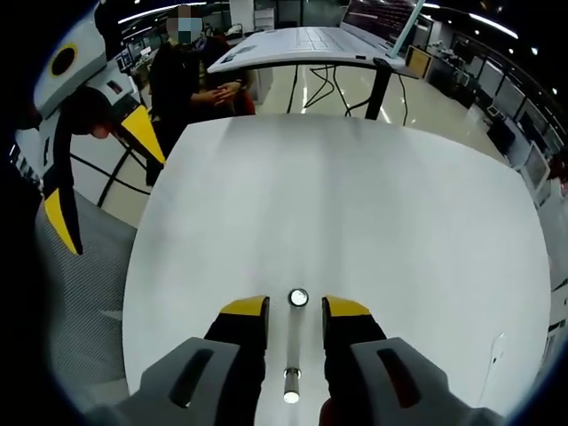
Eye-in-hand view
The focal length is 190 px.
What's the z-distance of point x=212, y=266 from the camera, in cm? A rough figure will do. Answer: 19 centimetres.
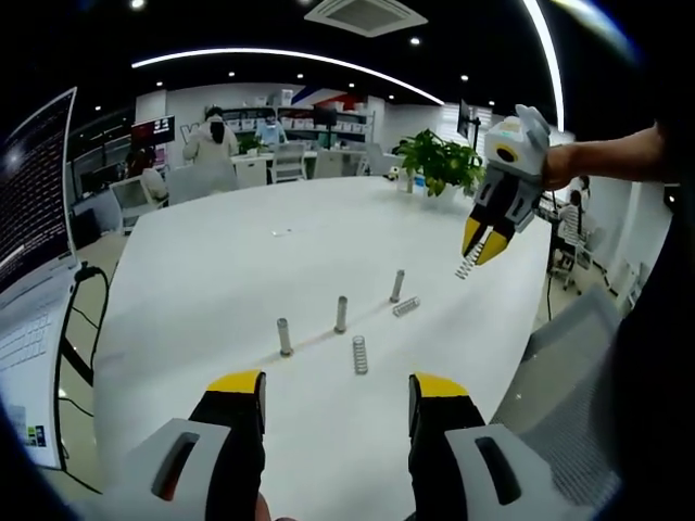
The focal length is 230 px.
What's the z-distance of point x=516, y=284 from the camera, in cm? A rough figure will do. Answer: 45 centimetres.
